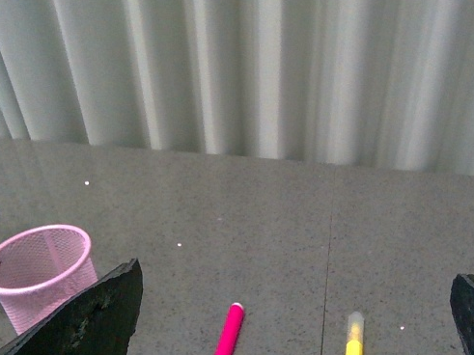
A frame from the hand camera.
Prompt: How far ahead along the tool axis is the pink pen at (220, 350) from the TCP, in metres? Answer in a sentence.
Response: The remaining forward travel before the fingers are even with the pink pen at (220, 350) is 0.157 m.

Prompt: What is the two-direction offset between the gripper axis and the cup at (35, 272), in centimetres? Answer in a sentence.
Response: To line the gripper up with the cup at (35, 272) in its own frame, it should move 23.7 cm to the left and 18.5 cm down.

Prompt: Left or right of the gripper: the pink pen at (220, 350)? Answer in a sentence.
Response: Horizontally, the pink pen at (220, 350) is offset from the gripper to the left.

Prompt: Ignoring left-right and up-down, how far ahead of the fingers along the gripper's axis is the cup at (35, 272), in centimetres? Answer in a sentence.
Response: For the fingertips to be even with the cup at (35, 272), the arm must advance 21.0 cm.

